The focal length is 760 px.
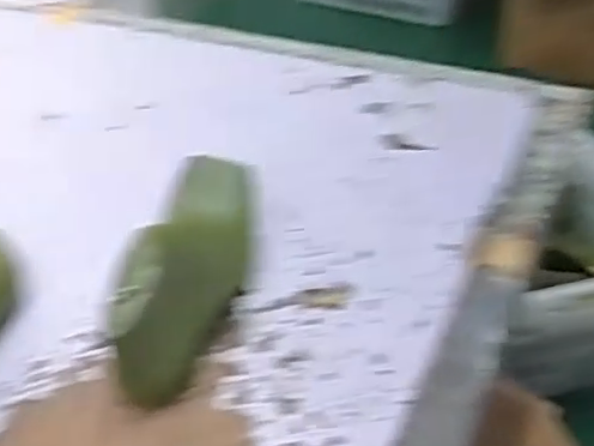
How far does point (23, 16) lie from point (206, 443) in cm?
73.7

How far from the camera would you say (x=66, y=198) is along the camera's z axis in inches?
38.57

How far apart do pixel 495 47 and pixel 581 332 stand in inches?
49.70

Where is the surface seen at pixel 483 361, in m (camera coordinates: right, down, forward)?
(0.128, 0.099, 0.557)

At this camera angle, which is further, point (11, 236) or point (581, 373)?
point (581, 373)

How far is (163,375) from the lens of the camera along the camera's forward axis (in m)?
0.499

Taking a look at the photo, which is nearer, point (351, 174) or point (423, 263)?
point (423, 263)

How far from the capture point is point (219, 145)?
93.2 centimetres

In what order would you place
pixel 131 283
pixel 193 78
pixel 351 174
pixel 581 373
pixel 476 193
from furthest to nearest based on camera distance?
pixel 581 373
pixel 193 78
pixel 351 174
pixel 476 193
pixel 131 283

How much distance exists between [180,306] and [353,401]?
136 mm

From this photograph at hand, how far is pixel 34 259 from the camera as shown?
3.188 ft

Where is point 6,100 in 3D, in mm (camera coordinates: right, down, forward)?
(-389, -164, 980)

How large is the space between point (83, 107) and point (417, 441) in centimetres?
67.1

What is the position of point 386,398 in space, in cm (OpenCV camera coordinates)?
(5.8, 12.0, 52.3)

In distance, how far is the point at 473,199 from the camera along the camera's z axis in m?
0.722

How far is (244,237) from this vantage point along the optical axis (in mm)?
626

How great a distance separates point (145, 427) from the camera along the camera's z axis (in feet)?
1.629

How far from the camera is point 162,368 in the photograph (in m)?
0.497

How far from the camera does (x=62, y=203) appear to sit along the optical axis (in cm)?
98.1

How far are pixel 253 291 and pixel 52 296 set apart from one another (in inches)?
18.00

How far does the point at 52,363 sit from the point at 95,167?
1.577ft

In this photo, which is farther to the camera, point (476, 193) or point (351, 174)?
point (351, 174)

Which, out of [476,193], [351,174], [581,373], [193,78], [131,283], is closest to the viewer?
[131,283]
